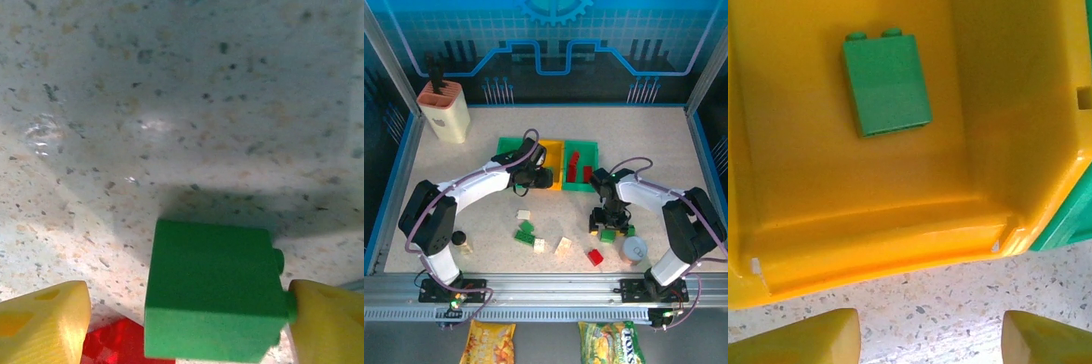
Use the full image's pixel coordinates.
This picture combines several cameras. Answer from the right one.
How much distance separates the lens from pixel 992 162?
15.9 cm

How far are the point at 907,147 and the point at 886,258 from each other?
57mm

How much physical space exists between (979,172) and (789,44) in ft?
0.333

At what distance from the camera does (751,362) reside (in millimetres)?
67

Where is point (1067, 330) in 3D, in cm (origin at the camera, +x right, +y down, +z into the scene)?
(3.4, 3.2, 7.4)

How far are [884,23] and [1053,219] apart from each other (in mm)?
116

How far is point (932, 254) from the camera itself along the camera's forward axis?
0.142 metres

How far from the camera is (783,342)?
72 millimetres

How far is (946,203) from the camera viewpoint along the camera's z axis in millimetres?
167

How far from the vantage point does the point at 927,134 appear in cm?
17.4

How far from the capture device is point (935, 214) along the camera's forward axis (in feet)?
0.476

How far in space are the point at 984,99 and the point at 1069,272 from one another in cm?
11.2

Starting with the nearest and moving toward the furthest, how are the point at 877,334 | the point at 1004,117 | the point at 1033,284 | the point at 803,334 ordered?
the point at 803,334
the point at 1004,117
the point at 877,334
the point at 1033,284

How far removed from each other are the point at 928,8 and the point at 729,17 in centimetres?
8.8

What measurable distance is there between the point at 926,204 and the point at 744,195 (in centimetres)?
7.7

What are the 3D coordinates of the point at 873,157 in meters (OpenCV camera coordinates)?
(-0.016, -0.011, 0.168)

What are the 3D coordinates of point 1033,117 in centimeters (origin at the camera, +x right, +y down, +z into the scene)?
(4.3, -2.2, 12.6)

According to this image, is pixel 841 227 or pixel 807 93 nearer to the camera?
pixel 841 227

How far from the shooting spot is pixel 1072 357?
65 mm

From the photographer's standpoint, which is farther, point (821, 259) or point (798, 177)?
point (798, 177)

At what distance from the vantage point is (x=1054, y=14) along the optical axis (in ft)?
0.357

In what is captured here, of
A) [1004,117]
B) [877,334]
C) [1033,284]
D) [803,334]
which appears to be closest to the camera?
[803,334]

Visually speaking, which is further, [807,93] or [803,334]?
[807,93]
